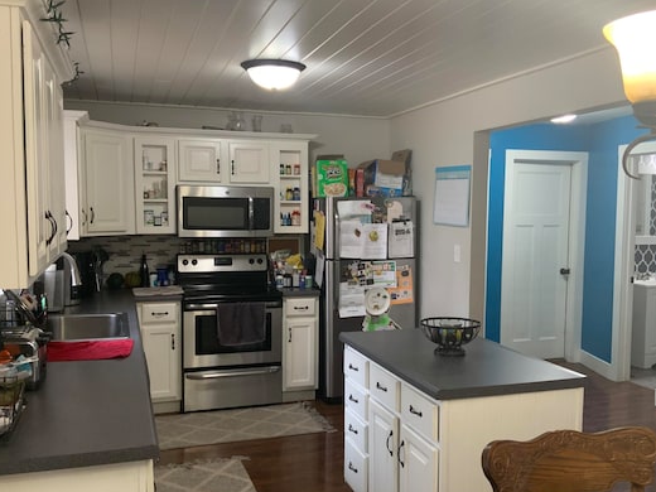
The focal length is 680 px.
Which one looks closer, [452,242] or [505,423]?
[505,423]

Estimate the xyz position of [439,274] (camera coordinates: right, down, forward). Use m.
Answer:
(0.84, 0.21, 5.05)

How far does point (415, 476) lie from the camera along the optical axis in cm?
264

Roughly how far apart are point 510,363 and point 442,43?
157cm

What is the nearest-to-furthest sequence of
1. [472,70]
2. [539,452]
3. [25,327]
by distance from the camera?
[539,452] < [25,327] < [472,70]

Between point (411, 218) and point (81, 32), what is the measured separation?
285 centimetres

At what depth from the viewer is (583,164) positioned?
20.9 ft

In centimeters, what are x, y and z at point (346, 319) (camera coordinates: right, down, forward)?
(14, 57, 515)

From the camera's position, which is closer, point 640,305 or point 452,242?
point 452,242

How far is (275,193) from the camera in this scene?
546 cm

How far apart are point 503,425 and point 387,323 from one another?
8.19ft

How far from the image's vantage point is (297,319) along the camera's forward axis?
520 centimetres

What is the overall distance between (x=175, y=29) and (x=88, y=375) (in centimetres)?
160

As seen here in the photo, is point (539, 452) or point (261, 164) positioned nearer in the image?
point (539, 452)

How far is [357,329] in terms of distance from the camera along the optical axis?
204 inches

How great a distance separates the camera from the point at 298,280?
5.48 metres

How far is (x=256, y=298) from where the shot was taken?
5042 mm

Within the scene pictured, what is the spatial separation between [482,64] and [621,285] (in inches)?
120

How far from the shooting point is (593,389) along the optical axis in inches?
220

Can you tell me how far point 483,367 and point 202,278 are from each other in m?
3.20

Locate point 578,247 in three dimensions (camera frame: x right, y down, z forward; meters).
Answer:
(2.41, 0.02, 6.41)

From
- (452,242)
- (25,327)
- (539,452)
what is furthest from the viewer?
(452,242)

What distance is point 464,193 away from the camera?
4.62 meters
